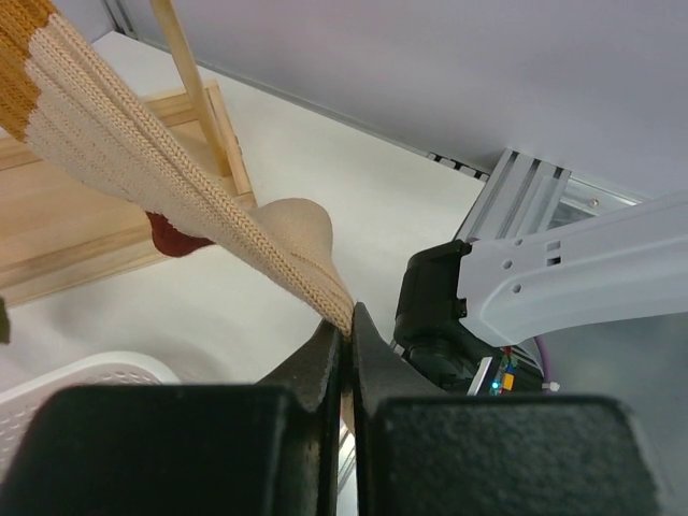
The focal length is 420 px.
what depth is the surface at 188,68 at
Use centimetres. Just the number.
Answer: 41.1
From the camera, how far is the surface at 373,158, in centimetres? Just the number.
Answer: 56.5
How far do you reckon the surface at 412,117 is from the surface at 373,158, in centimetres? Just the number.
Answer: 9.4
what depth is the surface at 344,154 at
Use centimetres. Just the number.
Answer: 57.0
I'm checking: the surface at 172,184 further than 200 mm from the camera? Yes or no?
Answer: no
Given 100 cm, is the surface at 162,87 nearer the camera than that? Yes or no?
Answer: yes
